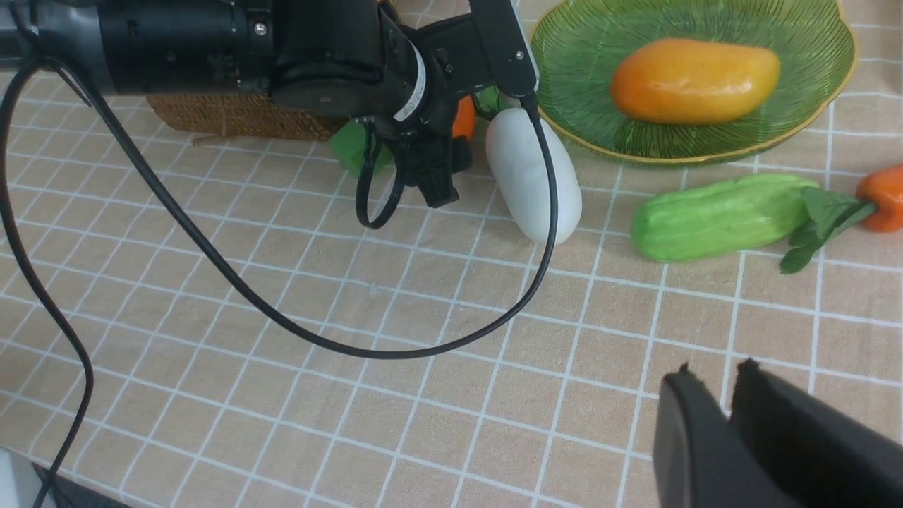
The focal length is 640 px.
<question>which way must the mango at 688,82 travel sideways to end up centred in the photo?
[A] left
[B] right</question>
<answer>A</answer>
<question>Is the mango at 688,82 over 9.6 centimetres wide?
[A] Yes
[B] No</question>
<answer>B</answer>
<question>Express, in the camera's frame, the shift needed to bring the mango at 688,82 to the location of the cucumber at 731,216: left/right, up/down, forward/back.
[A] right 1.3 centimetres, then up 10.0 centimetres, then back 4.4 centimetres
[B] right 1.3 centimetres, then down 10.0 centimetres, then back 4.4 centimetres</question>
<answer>B</answer>
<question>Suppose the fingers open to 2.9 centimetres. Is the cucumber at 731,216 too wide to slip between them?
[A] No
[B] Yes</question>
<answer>B</answer>
